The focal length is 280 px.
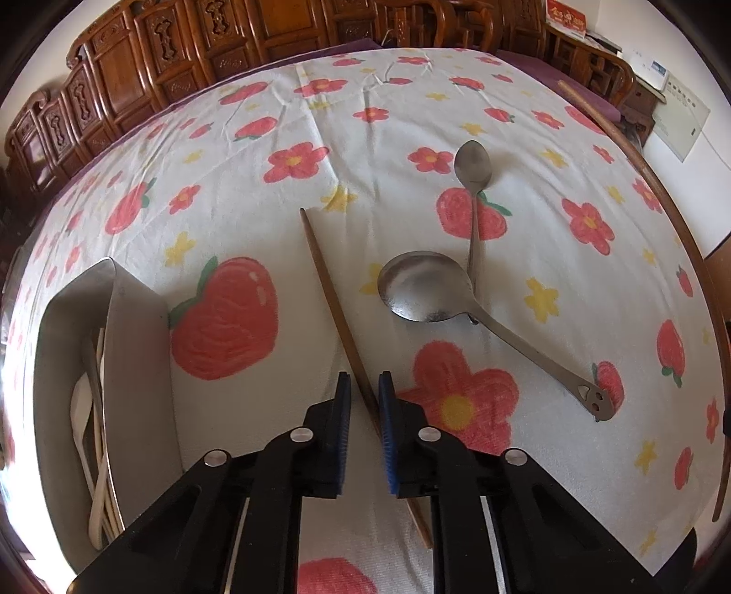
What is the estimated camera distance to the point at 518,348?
130 mm

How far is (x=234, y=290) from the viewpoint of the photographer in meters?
0.157

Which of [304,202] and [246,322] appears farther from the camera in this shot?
[304,202]

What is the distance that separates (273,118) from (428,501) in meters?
0.355

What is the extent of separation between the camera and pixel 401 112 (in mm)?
227

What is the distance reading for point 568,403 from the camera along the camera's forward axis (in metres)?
0.116

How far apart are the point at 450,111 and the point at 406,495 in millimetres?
314

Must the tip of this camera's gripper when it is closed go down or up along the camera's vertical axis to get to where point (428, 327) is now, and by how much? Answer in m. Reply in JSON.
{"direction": "up", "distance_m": 0.027}

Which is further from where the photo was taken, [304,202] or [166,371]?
[304,202]

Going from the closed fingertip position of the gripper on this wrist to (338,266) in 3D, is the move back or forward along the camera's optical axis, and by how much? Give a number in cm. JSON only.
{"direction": "forward", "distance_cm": 2.7}

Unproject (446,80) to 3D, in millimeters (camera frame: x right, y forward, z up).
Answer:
(107, 268, 306)

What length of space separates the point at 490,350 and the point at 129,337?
188 mm

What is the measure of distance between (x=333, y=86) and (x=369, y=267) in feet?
0.939

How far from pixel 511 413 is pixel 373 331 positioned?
0.082 metres

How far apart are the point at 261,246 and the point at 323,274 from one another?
5.0cm

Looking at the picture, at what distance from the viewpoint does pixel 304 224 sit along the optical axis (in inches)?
6.70

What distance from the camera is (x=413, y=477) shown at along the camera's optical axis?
0.067m

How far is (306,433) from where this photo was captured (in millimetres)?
79

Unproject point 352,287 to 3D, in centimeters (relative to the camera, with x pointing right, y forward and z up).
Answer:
(-0.7, 15.1, 1.3)

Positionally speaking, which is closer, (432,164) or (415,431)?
(415,431)

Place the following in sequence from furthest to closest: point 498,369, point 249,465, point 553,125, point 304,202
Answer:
point 553,125 > point 304,202 > point 498,369 > point 249,465

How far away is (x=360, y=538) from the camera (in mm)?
100

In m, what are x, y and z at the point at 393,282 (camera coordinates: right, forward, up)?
(0.015, 0.149, 0.015)

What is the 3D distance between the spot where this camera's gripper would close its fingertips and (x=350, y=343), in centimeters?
2.2

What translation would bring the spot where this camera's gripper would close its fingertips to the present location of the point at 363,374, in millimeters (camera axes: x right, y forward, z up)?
(-1, 2, 4)

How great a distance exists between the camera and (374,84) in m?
0.264

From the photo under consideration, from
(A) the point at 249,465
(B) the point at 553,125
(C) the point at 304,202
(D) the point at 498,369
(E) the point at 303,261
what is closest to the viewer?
(A) the point at 249,465
